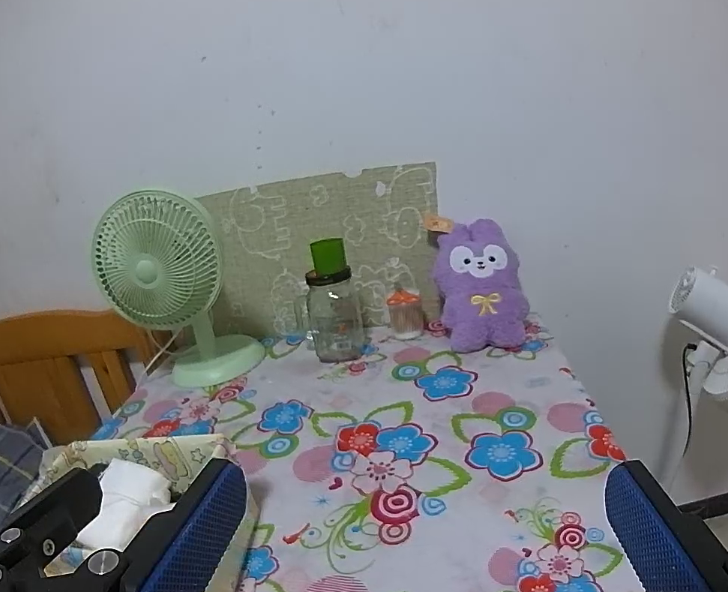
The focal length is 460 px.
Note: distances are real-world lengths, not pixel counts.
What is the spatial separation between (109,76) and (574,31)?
0.869m

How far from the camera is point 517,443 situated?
457 millimetres

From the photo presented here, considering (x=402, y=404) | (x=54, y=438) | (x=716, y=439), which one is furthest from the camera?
(x=54, y=438)

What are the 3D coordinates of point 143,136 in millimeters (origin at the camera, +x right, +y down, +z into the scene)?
(-430, -310, 782)

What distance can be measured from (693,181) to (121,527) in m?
0.987

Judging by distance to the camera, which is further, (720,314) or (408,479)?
(720,314)

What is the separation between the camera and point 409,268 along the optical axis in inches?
32.13

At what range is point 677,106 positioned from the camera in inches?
25.75

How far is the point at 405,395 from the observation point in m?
0.595

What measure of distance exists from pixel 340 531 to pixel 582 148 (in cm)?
70.2

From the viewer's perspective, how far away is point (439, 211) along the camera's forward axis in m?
0.780

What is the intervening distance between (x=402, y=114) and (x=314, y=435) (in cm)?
52.5

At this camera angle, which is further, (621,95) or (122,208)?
(621,95)

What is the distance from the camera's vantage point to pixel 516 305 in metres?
0.679

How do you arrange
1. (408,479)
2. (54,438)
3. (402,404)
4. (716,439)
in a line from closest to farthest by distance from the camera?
(408,479)
(402,404)
(716,439)
(54,438)

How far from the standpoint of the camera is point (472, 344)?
2.233ft

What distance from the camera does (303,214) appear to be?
2.648 ft

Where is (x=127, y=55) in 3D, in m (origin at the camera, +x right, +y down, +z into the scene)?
(-0.474, -0.473, 0.731)

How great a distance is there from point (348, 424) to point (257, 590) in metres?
0.257

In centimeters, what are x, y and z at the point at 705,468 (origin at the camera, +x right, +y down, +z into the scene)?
(86.7, 43.3, 88.6)

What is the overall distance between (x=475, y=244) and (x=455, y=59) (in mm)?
318

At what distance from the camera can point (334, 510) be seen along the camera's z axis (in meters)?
0.408
